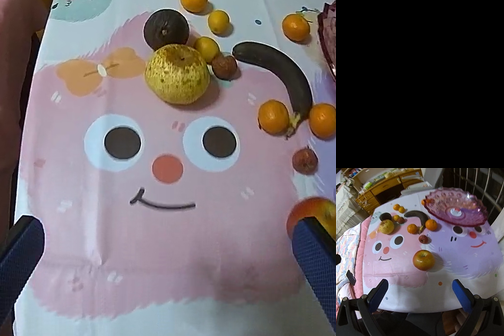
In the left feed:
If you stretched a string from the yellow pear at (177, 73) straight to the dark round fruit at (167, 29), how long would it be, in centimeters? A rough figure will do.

6 cm

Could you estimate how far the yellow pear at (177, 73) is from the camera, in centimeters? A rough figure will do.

30 cm

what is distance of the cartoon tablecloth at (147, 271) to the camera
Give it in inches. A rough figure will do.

12 in

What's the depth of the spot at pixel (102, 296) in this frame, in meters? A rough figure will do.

0.28 m

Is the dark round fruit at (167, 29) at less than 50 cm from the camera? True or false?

True

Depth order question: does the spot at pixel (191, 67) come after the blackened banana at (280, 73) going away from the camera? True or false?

False

